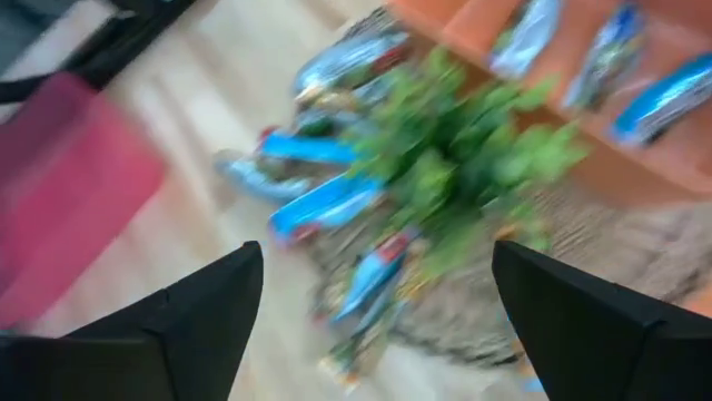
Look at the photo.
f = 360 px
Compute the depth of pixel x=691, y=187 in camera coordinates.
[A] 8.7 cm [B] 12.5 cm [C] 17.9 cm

C

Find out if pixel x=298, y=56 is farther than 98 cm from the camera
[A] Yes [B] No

B

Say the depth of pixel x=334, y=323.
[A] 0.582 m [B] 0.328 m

B

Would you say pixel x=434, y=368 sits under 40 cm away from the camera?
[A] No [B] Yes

B

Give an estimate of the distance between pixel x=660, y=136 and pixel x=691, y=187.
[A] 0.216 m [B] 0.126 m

B

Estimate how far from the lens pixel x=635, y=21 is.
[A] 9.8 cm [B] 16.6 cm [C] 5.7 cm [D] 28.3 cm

D

